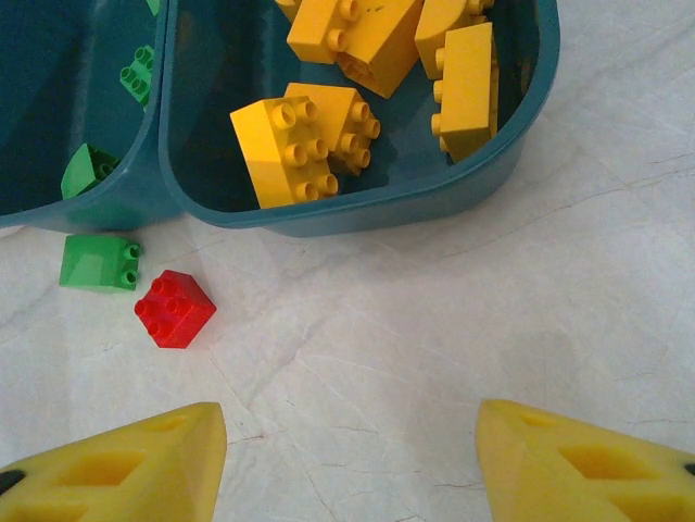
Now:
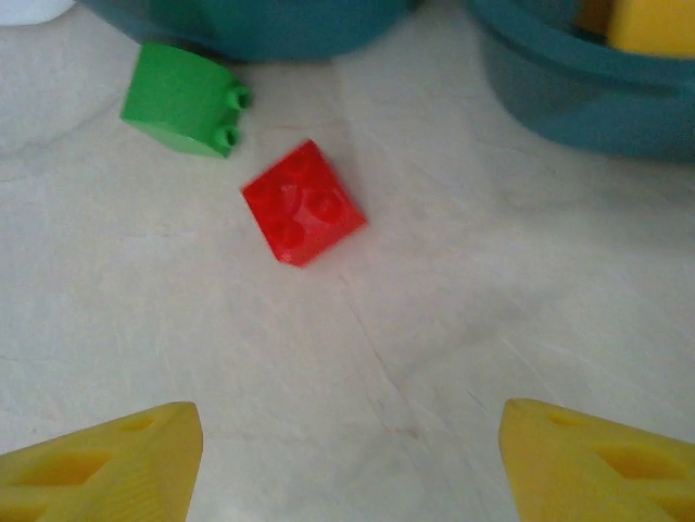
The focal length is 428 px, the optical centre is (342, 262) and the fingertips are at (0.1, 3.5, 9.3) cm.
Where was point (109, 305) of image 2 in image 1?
[77, 408]
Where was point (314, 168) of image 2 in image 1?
[168, 285]
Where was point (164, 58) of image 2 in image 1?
[80, 241]
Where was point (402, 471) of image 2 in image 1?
[259, 463]
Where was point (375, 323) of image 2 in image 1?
[230, 372]
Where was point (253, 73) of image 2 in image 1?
[140, 234]
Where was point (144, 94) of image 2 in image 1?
[72, 266]
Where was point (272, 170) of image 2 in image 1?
[147, 293]
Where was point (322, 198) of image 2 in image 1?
[174, 302]
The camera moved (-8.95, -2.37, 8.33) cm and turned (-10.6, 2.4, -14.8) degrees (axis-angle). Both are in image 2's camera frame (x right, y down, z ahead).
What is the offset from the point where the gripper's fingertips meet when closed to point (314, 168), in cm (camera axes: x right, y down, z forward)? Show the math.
In image 1: (168, 285)
Lens distortion: small
Without the rotation = (168, 285) rotated by (10.6, -2.4, 14.8) degrees = (154, 157)
Disparity in x = 154 - 314 = -160 px
Pixels from centre = 154 - 342 = -188 px
Depth = (focal length * move right - pixels from centre * move ahead) / disparity = (428 * (-8.95) - (-188) * 8.33) / (-160) = (-3830.6 - (-1566.04)) / (-160) = -2264.56 / (-160) = 14.2 cm
Right of the camera = (x - centre x) * depth / focal length = (314 - 342) * 14.2 / 428 = -0.9 cm
Down from the camera = (y - centre y) * depth / focal length = (168 - 262) * 14.2 / 428 = -3.1 cm
From the fingertips = (right, down, depth) - fingertips = (-0.9, -3.1, 14.2) - (0.1, 3.5, 9.3) = (-1.0, -6.6, 4.9) cm
Would closing now pinch that exact spot? no
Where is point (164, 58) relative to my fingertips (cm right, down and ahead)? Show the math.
In image 1: (80, 241)
Lens distortion: small
Without the rotation = (80, 241) rotated by (10.6, -2.4, 14.8) degrees = (69, 85)
Disparity in x = 69 - 164 = -95 px
Pixels from centre = 69 - 342 = -273 px
Depth = (focal length * move right - pixels from centre * move ahead) / disparity = (428 * (-8.95) - (-273) * 8.33) / (-95) = (-3830.6 - (-2274.09)) / (-95) = -1556.51 / (-95) = 16.4 cm
Right of the camera = (x - centre x) * depth / focal length = (164 - 342) * 16.4 / 428 = -6.8 cm
Down from the camera = (y - centre y) * depth / focal length = (58 - 262) * 16.4 / 428 = -7.8 cm
From the fingertips = (right, down, depth) - fingertips = (-6.8, -7.8, 16.4) - (0.1, 3.5, 9.3) = (-6.9, -11.3, 7.1) cm
Would closing now pinch that exact spot? no
